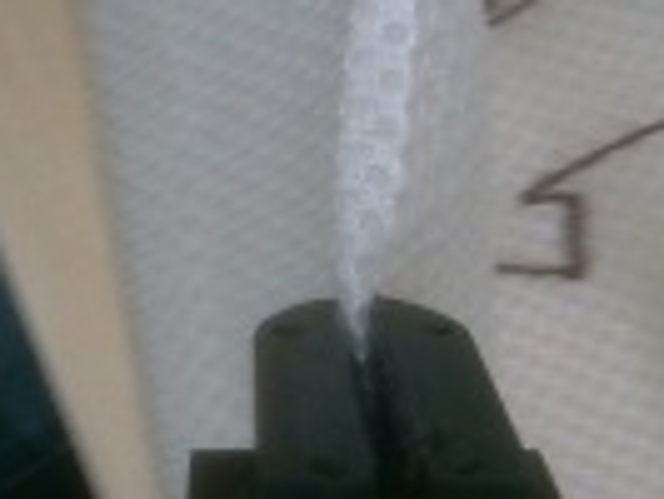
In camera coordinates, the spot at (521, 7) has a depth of 19.5cm.
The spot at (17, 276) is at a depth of 20.1cm.
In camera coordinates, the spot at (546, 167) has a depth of 18.8cm.
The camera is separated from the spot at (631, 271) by 18.2cm.
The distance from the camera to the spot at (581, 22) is 19.3cm.
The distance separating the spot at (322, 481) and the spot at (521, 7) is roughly 13.7cm.
